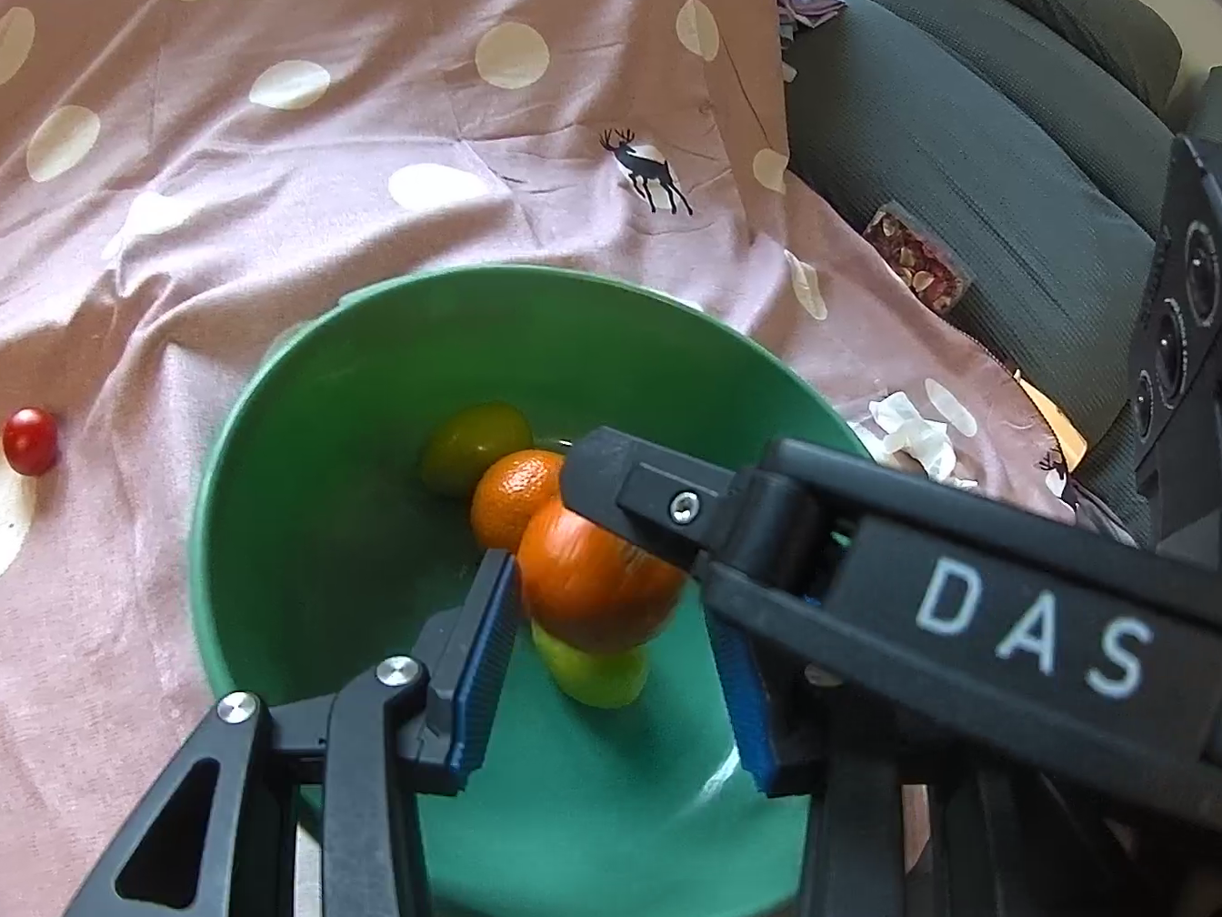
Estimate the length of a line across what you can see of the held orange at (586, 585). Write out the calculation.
Actual size ≈ 3.8 cm
Opposite edges: (519, 546), (659, 628)
Apparent size = √((659 − 519)² + (628 − 546)²) = 162 px
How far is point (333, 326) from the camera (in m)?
0.144
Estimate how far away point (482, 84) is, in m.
0.401
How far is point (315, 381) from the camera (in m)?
0.142
